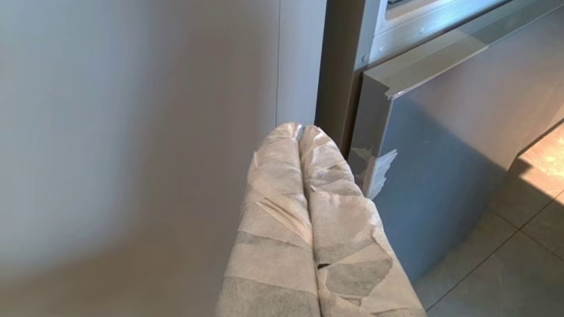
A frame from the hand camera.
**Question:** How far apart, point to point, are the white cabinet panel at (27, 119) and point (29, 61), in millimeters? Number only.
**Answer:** 49

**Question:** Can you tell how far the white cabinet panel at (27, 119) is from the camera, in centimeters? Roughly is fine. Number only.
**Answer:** 33

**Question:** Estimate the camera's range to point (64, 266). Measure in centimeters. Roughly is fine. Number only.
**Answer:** 45

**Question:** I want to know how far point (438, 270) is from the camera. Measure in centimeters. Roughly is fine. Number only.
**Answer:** 126

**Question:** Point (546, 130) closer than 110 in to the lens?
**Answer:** Yes.

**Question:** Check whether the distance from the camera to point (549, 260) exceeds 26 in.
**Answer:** Yes.

